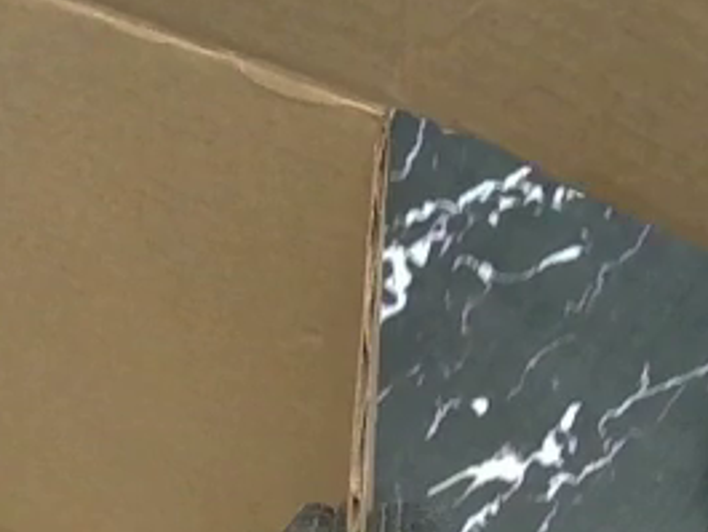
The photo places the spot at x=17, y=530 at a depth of 31.8 cm.
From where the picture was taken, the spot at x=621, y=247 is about 41.6 cm away.
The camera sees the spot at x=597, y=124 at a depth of 11.3 cm.
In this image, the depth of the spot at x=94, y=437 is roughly 23.7 cm.
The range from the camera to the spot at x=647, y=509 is 35.7 cm.
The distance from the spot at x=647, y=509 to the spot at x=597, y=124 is 27.5 cm.
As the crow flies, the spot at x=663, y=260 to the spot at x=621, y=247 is 1.8 cm.
